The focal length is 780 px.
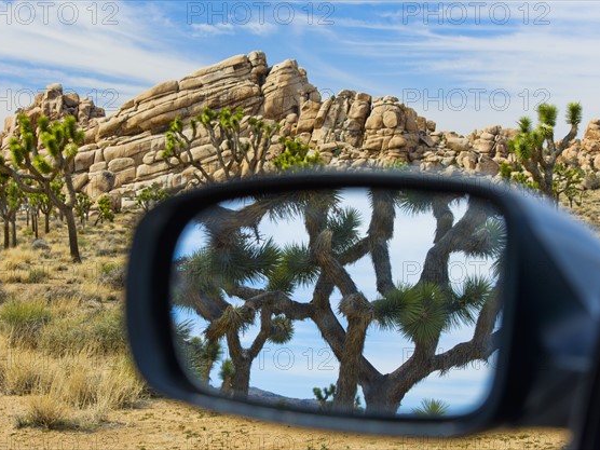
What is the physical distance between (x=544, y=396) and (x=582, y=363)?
112 millimetres

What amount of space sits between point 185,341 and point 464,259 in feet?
3.06

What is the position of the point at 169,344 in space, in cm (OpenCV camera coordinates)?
(-37, 34, 221)

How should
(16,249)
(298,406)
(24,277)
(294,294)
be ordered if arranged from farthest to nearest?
(16,249), (24,277), (294,294), (298,406)

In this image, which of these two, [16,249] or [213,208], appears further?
[16,249]

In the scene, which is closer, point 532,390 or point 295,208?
point 532,390

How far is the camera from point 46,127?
107 feet

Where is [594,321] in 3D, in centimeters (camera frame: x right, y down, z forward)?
(40, 13, 106)

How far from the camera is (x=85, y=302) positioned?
56.9 ft

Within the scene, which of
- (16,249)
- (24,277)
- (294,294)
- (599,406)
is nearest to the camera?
(599,406)

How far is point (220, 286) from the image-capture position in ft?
9.05

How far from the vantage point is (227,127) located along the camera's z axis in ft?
122

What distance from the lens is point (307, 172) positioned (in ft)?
7.25

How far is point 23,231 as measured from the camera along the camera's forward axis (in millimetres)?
53348

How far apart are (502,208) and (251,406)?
78 centimetres

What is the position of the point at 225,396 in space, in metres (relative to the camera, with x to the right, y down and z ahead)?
(-0.21, 0.49, 2.20)

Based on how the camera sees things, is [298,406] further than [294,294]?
No

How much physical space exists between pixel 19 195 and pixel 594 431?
173ft

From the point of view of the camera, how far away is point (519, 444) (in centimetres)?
776

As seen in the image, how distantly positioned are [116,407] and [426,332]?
25.9 ft

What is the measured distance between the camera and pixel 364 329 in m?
2.28

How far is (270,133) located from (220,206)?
128 feet

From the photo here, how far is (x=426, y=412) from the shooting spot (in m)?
1.74
